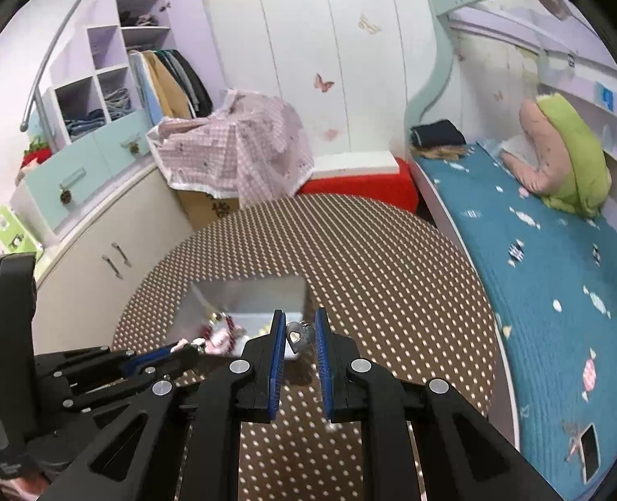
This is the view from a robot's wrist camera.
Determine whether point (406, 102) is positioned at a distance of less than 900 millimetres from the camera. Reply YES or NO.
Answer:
NO.
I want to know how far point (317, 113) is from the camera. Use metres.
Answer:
1.458 metres.
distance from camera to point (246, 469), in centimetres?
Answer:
16.4 centimetres.
